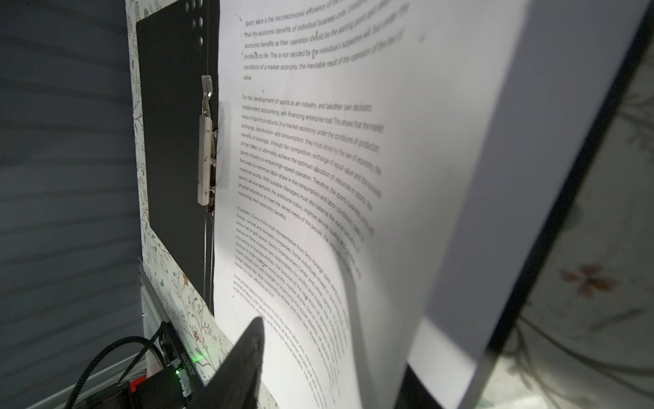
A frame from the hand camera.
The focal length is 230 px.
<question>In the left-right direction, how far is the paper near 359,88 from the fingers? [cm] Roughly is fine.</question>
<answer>right 2 cm</answer>
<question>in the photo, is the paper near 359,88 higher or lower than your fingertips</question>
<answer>higher</answer>
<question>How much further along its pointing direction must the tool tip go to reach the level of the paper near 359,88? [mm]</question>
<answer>57 mm</answer>
